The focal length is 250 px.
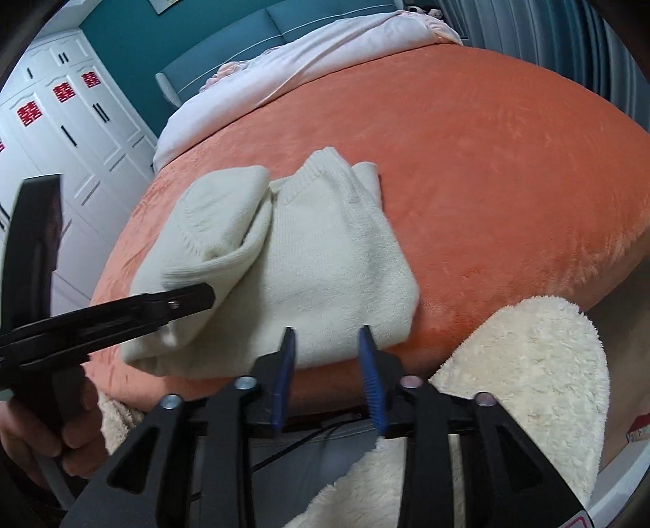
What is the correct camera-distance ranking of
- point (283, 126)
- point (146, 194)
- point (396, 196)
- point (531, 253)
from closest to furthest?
point (531, 253) → point (396, 196) → point (283, 126) → point (146, 194)

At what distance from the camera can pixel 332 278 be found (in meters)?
0.191

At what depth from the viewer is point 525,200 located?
0.203 m

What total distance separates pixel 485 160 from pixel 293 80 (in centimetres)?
97.0

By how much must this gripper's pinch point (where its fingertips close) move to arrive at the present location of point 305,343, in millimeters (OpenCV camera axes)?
(-17, 12, 50)

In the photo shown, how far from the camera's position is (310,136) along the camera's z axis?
458 mm

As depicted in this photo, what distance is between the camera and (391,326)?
0.168 m

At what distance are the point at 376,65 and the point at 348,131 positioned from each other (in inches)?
27.40

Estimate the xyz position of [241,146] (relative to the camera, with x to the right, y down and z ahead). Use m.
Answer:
(-0.237, -0.357, 0.604)

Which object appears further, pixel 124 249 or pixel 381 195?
pixel 124 249

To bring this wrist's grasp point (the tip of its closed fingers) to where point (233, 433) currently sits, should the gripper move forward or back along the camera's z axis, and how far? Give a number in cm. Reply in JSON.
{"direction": "back", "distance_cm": 7.5}

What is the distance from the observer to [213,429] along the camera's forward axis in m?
0.055

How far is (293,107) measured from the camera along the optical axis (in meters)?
0.658

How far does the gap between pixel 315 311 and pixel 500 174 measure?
0.267 meters

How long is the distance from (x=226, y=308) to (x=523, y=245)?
0.277m

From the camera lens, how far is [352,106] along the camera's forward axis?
1.625ft

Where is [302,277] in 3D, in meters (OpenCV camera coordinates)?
(-0.020, 0.001, 0.200)

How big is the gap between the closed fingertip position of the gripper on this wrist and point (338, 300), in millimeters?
58

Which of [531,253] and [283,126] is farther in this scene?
[283,126]

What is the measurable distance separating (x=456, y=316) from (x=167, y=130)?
1.423m

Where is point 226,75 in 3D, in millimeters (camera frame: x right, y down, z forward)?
(-656, -1292, 1152)

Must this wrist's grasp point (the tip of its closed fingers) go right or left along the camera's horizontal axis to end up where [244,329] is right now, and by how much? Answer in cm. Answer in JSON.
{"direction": "left", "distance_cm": 7.0}

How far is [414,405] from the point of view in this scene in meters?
0.069

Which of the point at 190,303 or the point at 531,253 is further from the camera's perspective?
the point at 531,253

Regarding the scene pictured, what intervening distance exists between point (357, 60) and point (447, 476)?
4.262ft

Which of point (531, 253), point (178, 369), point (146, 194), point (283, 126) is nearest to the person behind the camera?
point (531, 253)

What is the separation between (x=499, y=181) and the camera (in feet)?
0.751
